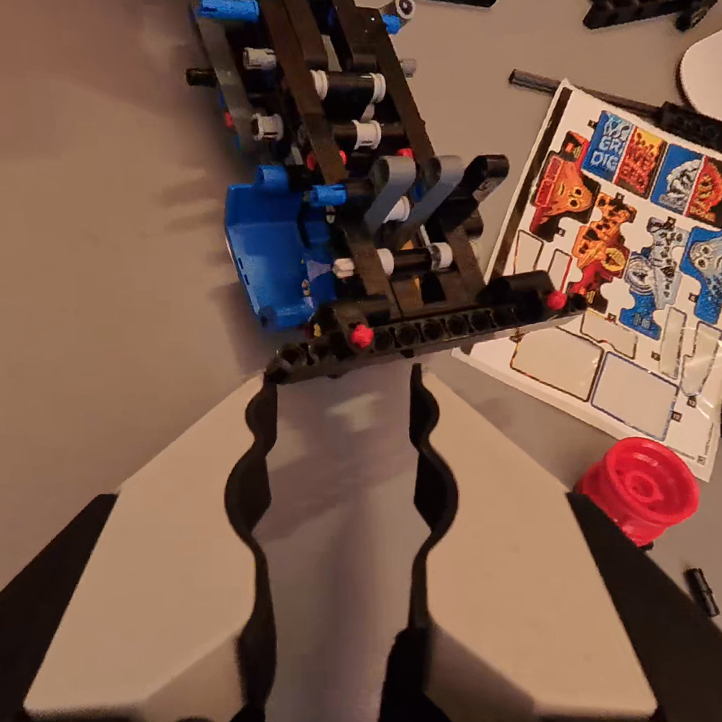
Measured from the camera, the black cross beam located at (x=421, y=334) is 0.152 meters away.
Of the sticker sheet located at (x=631, y=262) and the table located at (x=37, y=196), the camera is farther from the sticker sheet.
The vector from the sticker sheet located at (x=631, y=262) to point (x=71, y=702) has a length of 0.245 meters.
From where the picture was taken, point (x=67, y=205) is about 0.195 meters away.
In this photo, of point (x=83, y=29) and point (x=132, y=461), the more distant one is point (x=83, y=29).
From the lens, point (x=71, y=702) is about 0.057 meters away.
From the viewpoint of this photo, point (x=347, y=490) is 0.178 meters away.
